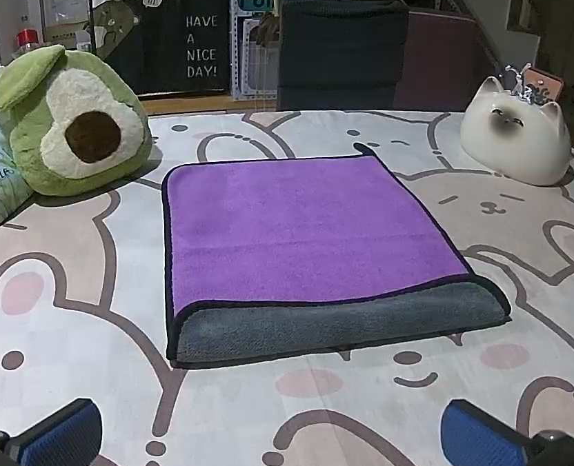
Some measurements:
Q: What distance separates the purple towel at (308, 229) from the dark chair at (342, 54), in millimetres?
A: 1014
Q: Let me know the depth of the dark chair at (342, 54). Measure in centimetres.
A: 140.3
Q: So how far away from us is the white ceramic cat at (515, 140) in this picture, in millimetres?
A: 662
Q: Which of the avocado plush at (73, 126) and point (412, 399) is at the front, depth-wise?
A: point (412, 399)
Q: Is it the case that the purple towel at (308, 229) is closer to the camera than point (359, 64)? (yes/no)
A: yes
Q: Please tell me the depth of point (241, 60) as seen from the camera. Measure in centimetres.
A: 220.6
